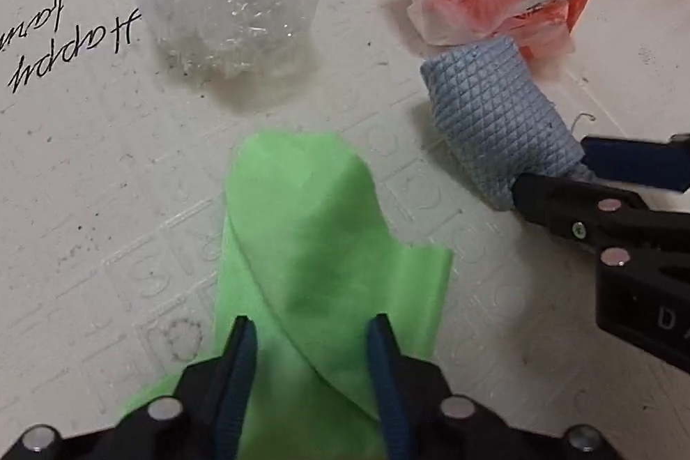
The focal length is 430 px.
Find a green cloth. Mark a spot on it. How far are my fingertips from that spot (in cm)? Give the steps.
Where the fingertips would meet: pixel (311, 333), depth ≈ 13.1 cm
Green cloth: pixel (311, 262), depth ≈ 12.6 cm
Forward = object depth − fingertip depth = 12.6 − 13.1 = -0.5 cm
Right of the fingertips ≈ 0.0 cm
Down from the fingertips ≈ -2.3 cm
Distance = √(forward² + right² + down²) = √((-0.5)² + 0.0² + (-2.3)²) = 2.4 cm
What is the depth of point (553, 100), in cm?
17.6
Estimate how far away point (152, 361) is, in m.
0.12
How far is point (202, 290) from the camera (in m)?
0.13
